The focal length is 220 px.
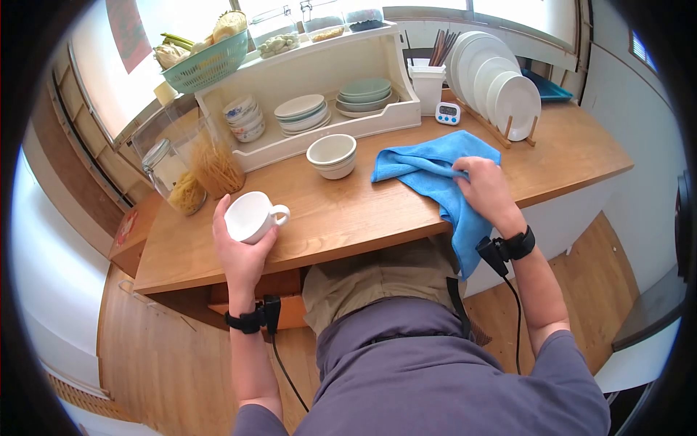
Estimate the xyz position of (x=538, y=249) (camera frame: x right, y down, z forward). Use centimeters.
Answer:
(28.3, 3.6, 25.0)

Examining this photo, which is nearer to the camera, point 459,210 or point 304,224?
point 459,210

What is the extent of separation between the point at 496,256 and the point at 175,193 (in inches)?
28.66

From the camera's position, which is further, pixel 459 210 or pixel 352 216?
pixel 352 216

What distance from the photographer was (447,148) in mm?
411

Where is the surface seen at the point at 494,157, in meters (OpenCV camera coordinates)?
(0.299, -0.146, 0.383)

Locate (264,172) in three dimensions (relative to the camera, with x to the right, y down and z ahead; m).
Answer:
(-0.226, -0.140, 0.533)

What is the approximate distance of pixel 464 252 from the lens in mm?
351

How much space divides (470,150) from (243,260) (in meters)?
0.468

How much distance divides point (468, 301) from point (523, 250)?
0.913 meters

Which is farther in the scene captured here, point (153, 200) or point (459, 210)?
point (153, 200)

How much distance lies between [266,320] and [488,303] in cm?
110.1

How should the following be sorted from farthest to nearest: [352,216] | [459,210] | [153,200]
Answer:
[153,200] → [352,216] → [459,210]

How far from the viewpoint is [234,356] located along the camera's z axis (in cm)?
29.3

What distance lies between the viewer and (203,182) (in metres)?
0.468

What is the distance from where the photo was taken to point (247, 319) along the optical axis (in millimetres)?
306

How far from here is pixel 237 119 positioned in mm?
553

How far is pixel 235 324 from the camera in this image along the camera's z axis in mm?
297

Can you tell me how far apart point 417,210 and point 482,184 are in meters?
0.127

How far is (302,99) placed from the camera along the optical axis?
543 millimetres

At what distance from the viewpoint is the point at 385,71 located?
21.97 inches

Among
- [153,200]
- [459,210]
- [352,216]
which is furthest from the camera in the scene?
[153,200]

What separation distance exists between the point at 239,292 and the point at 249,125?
1.712 feet
